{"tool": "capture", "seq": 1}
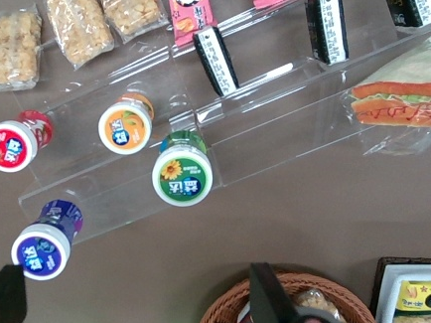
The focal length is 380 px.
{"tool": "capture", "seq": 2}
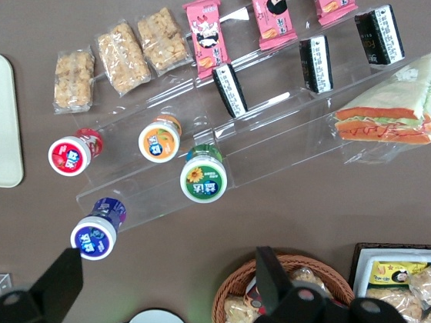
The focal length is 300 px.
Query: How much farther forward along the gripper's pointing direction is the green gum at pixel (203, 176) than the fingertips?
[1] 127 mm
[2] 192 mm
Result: 2
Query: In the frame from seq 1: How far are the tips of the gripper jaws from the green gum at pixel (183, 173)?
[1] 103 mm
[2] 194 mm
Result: 2
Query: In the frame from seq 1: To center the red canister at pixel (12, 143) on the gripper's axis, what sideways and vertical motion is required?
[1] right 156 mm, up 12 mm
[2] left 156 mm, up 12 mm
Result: 2
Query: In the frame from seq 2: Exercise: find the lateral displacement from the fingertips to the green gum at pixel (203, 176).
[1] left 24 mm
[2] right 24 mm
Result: 2
